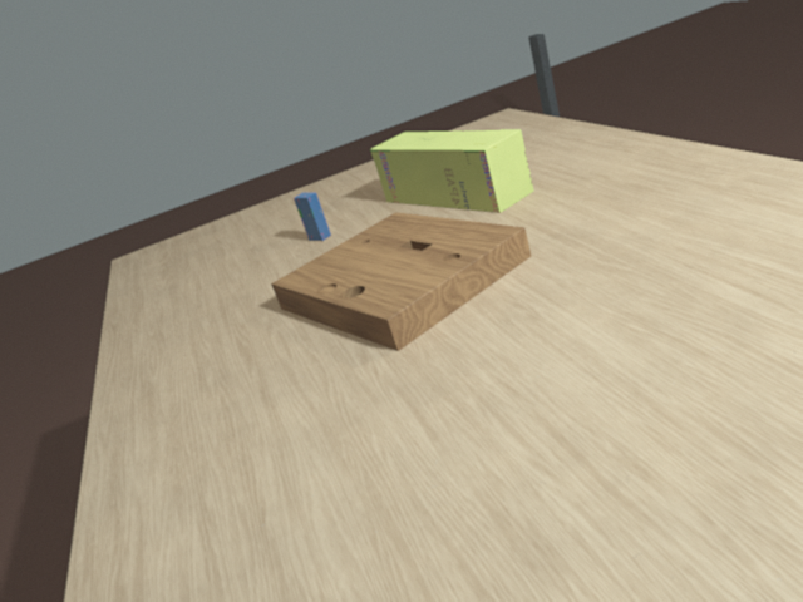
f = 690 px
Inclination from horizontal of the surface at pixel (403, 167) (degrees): 90
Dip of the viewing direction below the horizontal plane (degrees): 25
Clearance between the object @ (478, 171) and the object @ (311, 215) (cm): 11.0
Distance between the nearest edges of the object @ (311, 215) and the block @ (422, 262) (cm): 12.3
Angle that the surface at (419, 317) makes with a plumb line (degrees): 0
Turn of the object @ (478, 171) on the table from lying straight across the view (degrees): 48
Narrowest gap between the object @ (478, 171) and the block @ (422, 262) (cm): 8.5
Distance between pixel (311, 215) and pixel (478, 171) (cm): 23.8
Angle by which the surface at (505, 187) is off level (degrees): 90
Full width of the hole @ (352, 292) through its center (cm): 2.6
